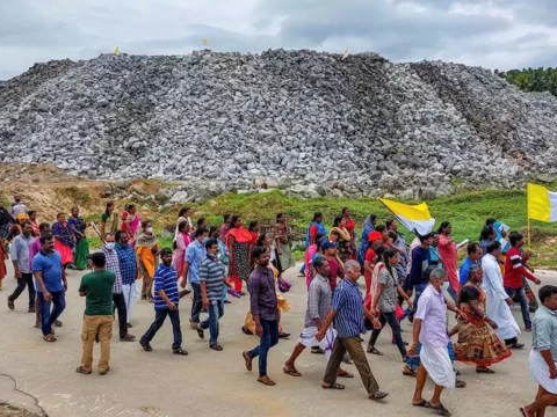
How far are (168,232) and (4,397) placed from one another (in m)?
12.9

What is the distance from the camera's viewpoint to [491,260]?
871 cm

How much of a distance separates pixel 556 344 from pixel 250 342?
471cm

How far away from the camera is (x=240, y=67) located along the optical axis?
40696 millimetres

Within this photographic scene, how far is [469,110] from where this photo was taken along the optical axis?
137 feet

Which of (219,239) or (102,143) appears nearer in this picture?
(219,239)

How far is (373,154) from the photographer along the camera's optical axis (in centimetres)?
3442

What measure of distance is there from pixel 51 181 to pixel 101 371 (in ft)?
77.5

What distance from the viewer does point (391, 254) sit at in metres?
8.14

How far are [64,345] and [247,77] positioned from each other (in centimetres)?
3210

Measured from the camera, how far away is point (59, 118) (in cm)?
3676

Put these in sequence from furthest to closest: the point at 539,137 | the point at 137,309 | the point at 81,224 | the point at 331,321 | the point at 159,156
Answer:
the point at 539,137 → the point at 159,156 → the point at 81,224 → the point at 137,309 → the point at 331,321

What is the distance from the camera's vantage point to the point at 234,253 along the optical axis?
12073 millimetres

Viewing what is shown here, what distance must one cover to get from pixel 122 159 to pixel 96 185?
5.57 metres

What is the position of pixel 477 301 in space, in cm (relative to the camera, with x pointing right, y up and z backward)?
(229, -107, -743)

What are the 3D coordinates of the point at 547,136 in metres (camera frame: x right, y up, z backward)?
(17.49, 4.72, -42.00)

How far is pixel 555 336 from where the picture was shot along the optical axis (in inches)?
234

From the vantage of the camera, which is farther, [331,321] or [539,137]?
[539,137]

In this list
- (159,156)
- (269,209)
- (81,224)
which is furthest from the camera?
(159,156)

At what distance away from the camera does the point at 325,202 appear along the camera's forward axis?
1023 inches

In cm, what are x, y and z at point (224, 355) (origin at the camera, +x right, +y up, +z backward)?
(-74, -201, -887)

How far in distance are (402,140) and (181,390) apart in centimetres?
3049

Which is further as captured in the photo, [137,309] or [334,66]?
[334,66]
